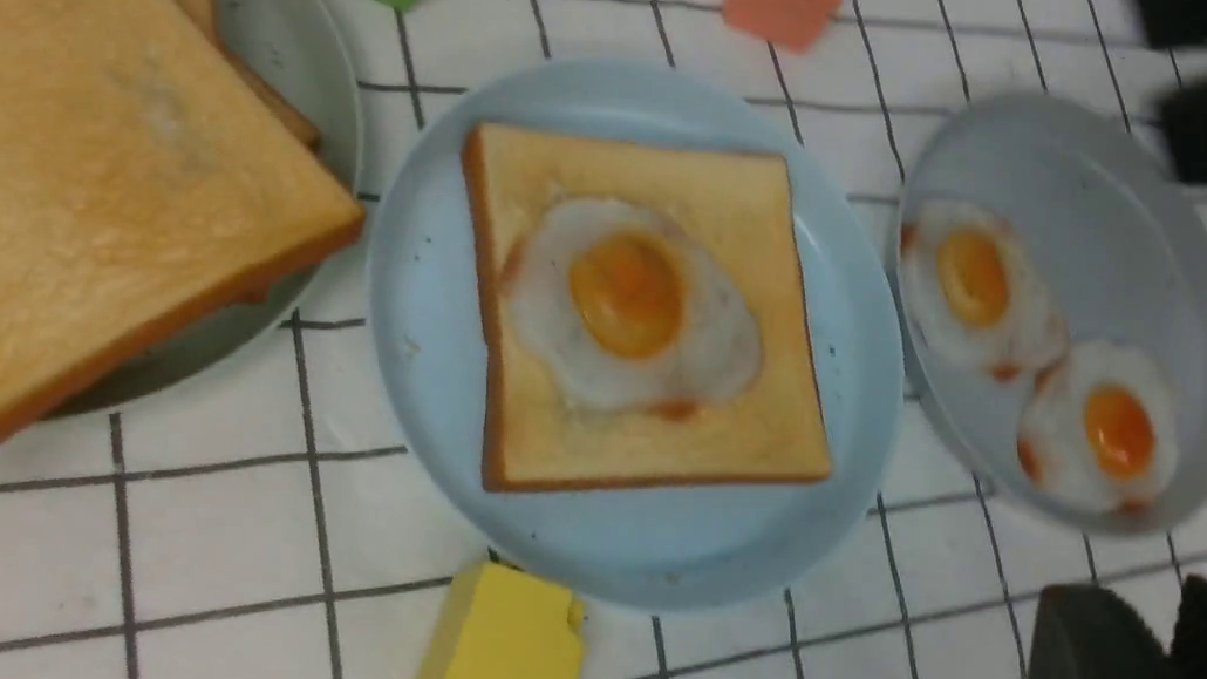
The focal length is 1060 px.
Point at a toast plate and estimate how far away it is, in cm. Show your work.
Pixel: (650, 548)
Opposite edges: (540, 66), (731, 601)
Span in the image = sqrt((731 - 540)^2 + (601 - 66)^2) = 568 px
Actual span ≈ 19.9 cm
Distance = focal length * actual span / span in the image = 1060 * 19.9 / 568 = 37.1 cm
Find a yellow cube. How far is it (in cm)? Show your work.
Pixel: (499, 671)
Opposite edges: (437, 624), (579, 668)
Span in the image = sqrt((579 - 437)^2 + (668 - 624)^2) = 149 px
Actual span ≈ 4.3 cm
Distance = focal length * actual span / span in the image = 1060 * 4.3 / 149 = 30.6 cm
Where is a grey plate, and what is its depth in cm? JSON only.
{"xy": [1025, 155], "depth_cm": 50.2}
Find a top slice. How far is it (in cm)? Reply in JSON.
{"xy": [161, 202], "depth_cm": 28.2}
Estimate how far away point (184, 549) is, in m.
0.29
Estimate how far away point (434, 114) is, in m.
0.37
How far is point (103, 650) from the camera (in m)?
0.28
